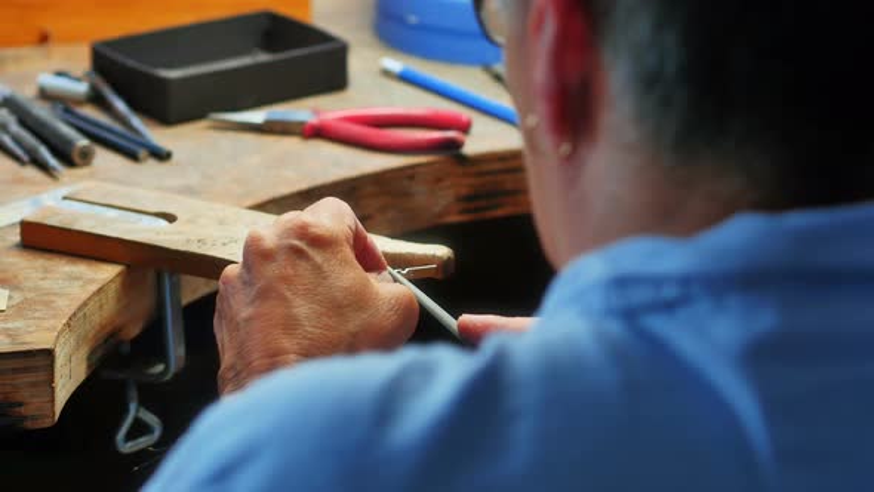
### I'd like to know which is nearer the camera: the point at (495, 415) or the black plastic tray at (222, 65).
The point at (495, 415).

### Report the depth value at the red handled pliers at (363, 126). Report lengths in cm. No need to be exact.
98 cm.

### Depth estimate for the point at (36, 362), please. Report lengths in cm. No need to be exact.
73 cm.

